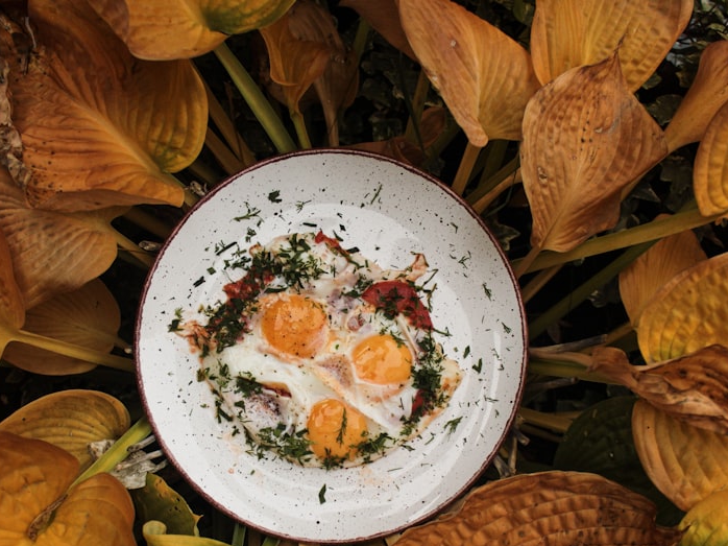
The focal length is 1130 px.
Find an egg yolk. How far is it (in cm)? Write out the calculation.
Location: (335, 429)
Edges: (315, 403), (354, 453)
Size in pixels = sqrt((354 - 315)**2 + (453 - 403)**2) = 63 px
Real size ~ 4.5 cm
Distance = focal length * real size / size in pixels = 1130 * 4.5 / 63 = 80.7 cm
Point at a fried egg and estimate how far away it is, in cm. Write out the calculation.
Location: (324, 354)
Edges: (205, 310), (447, 398)
Size in pixels = sqrt((447 - 205)**2 + (398 - 310)**2) = 258 px
Real size ~ 18.5 cm
Distance = focal length * real size / size in pixels = 1130 * 18.5 / 258 = 81.0 cm
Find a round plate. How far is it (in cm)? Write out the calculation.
Location: (389, 240)
Edges: (301, 538), (370, 156)
Size in pixels = sqrt((370 - 301)**2 + (538 - 156)**2) = 388 px
Real size ~ 27.6 cm
Distance = focal length * real size / size in pixels = 1130 * 27.6 / 388 = 80.4 cm
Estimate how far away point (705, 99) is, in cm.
75.9
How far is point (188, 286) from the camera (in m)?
0.80
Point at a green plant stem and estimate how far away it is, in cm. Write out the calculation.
Location: (624, 239)
Edges: (513, 264), (720, 216)
Size in pixels = sqrt((720 - 513)**2 + (264 - 216)**2) = 212 px
Real size ~ 14.1 cm
Distance = focal length * real size / size in pixels = 1130 * 14.1 / 212 = 75.2 cm
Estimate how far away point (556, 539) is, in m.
0.69
